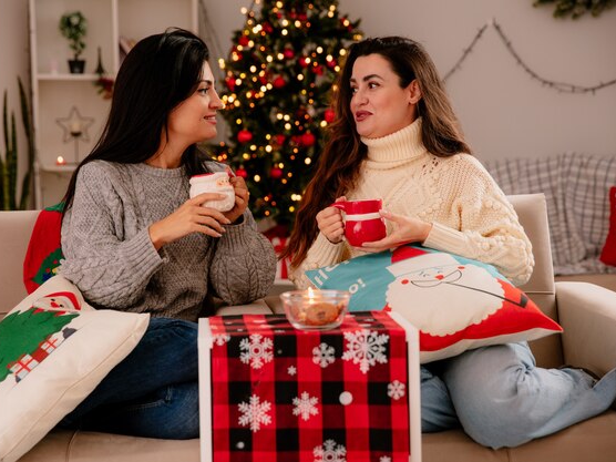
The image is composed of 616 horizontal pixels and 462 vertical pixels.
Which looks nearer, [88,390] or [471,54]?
[88,390]

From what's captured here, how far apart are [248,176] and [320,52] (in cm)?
75

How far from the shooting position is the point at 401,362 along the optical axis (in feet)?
4.55

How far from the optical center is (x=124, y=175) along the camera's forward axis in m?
2.12

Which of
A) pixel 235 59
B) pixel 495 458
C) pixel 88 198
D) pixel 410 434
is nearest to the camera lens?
pixel 410 434

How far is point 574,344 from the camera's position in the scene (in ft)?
6.96

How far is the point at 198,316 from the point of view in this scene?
7.10 ft

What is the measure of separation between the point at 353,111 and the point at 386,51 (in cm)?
19

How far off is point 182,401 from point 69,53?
3.55 meters

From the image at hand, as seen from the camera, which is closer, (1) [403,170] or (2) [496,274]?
(2) [496,274]

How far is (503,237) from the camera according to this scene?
201 cm

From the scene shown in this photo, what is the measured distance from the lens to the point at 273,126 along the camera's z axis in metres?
4.29

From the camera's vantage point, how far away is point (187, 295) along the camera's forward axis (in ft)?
6.91

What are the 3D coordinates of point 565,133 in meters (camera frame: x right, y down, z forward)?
(1.52, -0.58, 4.86)

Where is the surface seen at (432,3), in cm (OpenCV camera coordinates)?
(74, -134, 485)

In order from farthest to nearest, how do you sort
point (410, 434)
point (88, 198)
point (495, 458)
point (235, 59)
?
point (235, 59), point (88, 198), point (495, 458), point (410, 434)

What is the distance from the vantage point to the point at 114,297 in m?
1.92

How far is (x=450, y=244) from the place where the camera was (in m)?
1.96

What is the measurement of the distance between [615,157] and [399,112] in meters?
2.51

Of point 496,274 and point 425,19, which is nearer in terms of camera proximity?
point 496,274

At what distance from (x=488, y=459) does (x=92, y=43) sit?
385 cm

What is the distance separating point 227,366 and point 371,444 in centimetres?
28

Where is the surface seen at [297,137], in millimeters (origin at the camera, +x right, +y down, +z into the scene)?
(-55, -483, 4242)
